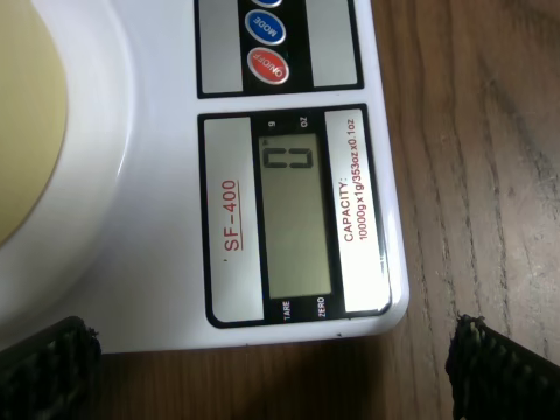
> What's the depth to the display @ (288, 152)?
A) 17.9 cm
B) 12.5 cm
B) 12.5 cm
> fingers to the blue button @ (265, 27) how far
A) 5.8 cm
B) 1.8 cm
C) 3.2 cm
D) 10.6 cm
D) 10.6 cm
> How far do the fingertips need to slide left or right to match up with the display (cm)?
0.5 cm to the right
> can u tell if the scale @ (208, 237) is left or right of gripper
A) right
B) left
B) left
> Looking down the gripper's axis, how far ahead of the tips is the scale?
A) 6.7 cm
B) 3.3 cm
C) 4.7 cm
B) 3.3 cm
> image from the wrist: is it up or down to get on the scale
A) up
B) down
A) up
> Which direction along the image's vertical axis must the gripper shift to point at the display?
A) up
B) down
A) up
